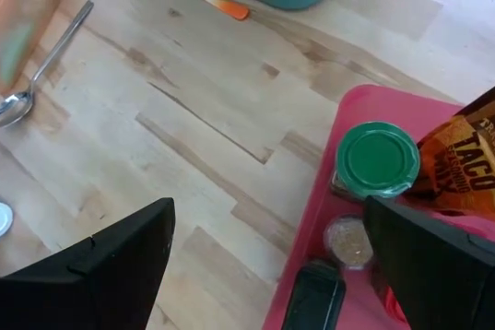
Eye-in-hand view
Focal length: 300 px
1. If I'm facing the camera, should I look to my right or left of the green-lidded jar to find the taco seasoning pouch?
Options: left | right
left
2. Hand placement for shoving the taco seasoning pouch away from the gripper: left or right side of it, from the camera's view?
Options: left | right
left
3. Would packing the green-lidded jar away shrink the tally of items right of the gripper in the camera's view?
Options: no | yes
yes
